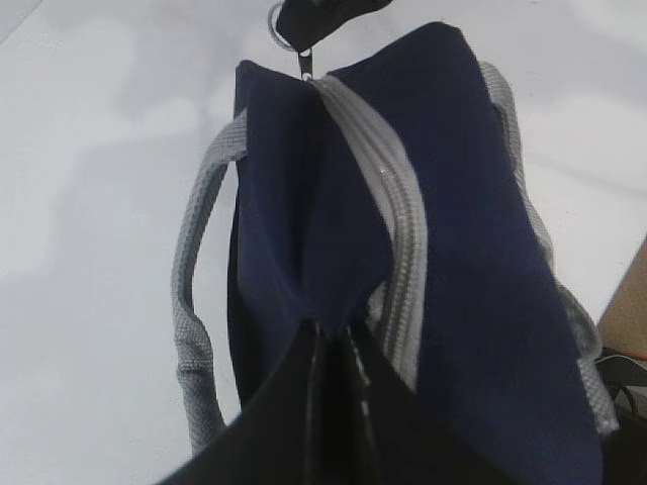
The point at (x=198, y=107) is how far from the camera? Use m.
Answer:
0.446 m
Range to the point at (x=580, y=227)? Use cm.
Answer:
39.2 cm
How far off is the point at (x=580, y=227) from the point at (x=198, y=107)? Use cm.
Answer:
33.5 cm
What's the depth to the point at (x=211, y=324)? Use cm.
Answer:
38.2 cm
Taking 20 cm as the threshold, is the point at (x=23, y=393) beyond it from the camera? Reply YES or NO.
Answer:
YES
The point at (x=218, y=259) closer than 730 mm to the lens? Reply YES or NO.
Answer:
YES
